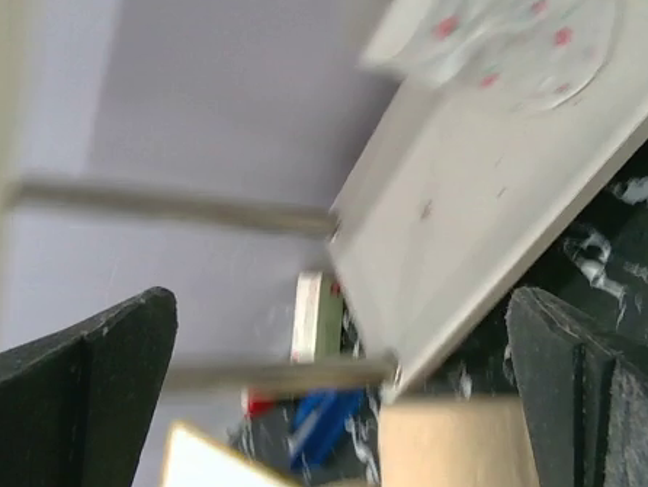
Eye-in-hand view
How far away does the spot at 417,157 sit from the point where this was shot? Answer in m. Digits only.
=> 0.460
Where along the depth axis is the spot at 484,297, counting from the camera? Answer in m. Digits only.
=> 0.379
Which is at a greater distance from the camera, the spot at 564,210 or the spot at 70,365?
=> spot at 564,210
